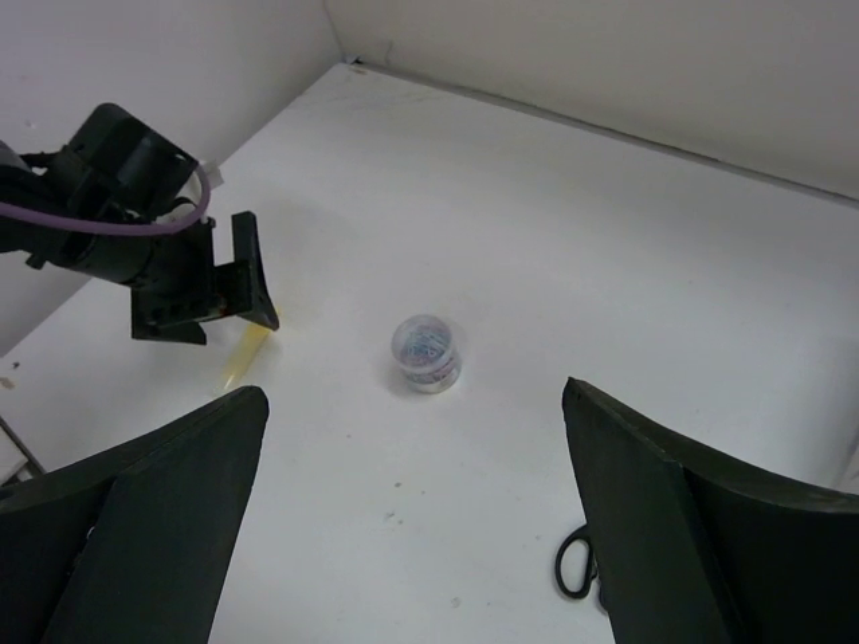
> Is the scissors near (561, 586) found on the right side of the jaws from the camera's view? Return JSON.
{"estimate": true}
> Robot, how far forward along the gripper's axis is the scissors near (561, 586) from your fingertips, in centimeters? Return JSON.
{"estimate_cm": 2.4}
